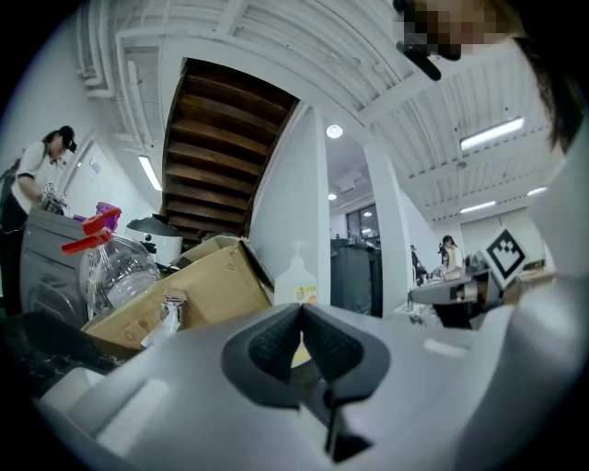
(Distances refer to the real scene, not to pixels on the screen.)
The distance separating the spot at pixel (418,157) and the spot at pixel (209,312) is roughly 3.26 meters.
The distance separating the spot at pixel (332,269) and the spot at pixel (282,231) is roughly 0.53 meters.
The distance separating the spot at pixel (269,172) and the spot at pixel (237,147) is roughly 0.64 meters.
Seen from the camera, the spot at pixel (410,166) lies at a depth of 2.09 meters.
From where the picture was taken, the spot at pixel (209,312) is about 0.26 meters away.
